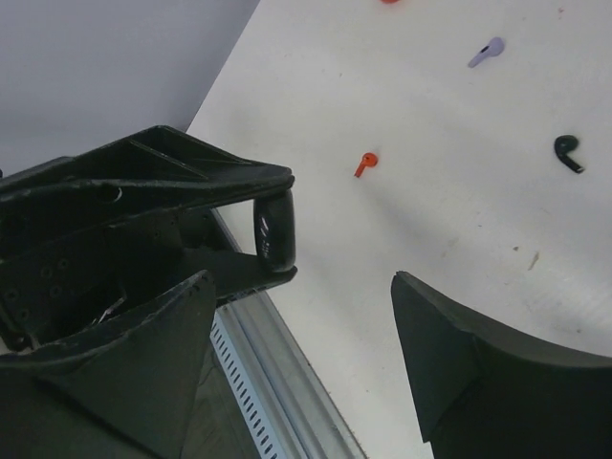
| the spot at pixel [24, 94] depth from viewpoint | 0.632m |
| the spot at pixel [246, 196] depth from viewpoint | 0.171m |
| distance camera to the spot at pixel [395, 177] | 0.391m |
